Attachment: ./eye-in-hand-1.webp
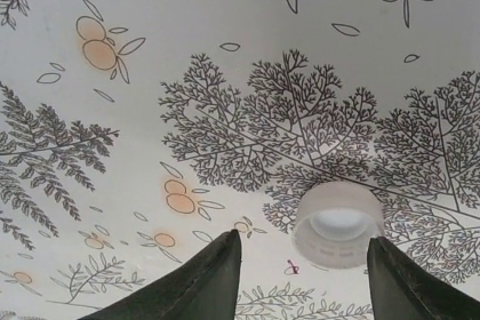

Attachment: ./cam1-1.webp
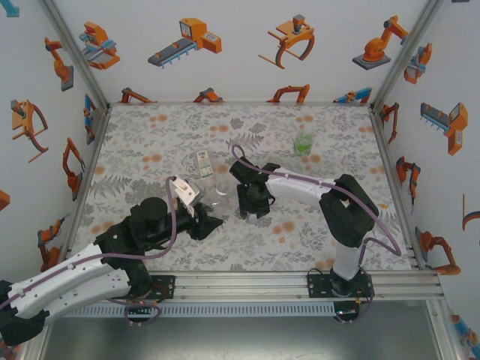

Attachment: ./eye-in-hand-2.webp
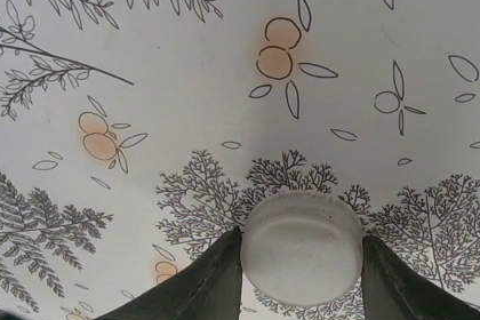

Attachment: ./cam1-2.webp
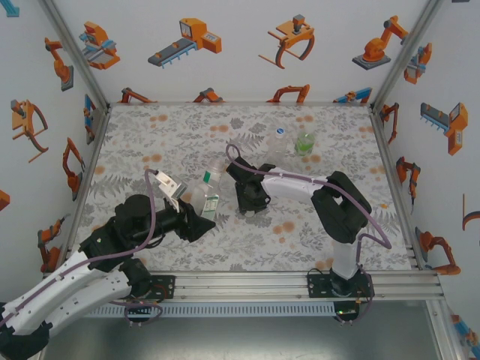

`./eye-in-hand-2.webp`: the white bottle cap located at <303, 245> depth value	135 mm
